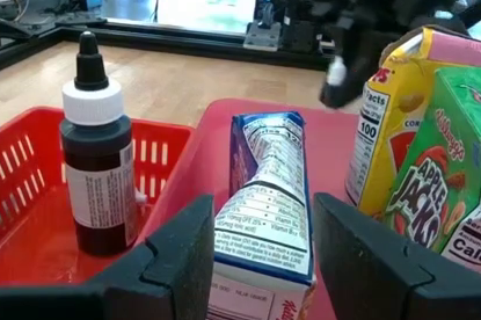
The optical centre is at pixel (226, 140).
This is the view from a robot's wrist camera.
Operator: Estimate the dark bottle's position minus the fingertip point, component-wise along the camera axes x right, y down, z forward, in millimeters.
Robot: -71, -26, 66
